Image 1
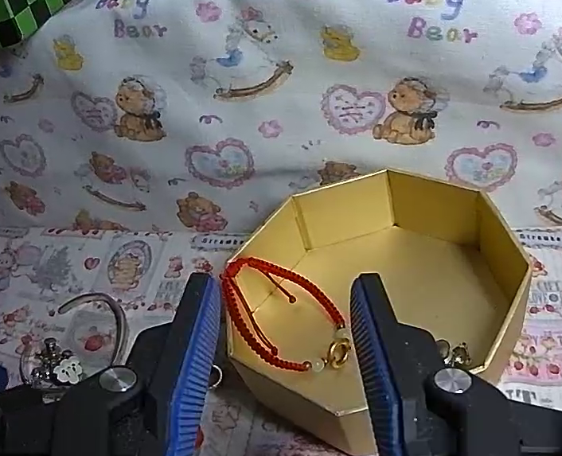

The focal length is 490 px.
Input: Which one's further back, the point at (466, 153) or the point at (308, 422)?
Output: point at (466, 153)
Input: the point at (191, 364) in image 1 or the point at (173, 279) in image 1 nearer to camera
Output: point at (191, 364) in image 1
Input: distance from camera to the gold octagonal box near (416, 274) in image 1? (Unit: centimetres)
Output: 22.6
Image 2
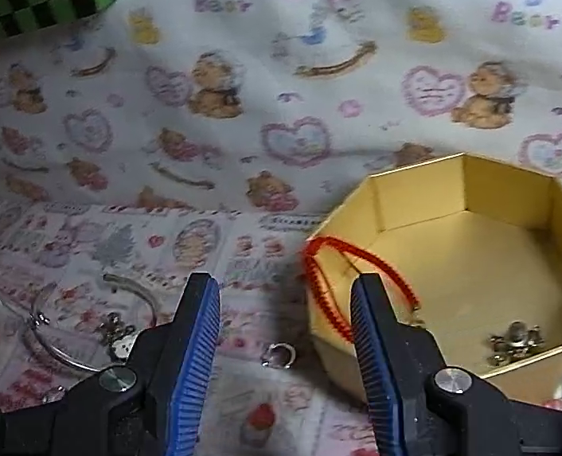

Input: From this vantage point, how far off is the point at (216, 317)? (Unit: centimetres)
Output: 11.3
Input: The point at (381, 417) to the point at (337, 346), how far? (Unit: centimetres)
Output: 8.6
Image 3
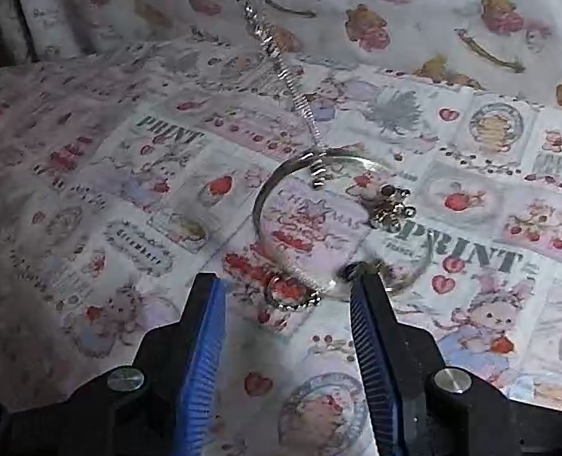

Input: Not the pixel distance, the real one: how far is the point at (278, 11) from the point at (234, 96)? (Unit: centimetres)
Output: 6.5
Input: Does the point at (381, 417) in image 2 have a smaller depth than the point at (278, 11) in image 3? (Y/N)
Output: Y.
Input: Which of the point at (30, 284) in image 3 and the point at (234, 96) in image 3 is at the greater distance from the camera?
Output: point at (234, 96) in image 3
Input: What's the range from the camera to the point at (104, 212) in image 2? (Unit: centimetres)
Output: 31.2
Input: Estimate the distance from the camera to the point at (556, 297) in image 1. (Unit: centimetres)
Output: 20.7
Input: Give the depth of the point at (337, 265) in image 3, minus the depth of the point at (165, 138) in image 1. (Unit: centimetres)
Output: -4.2
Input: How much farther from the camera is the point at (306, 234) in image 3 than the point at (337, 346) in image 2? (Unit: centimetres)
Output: 4.1
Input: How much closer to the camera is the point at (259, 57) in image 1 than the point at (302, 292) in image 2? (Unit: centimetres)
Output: 3.7
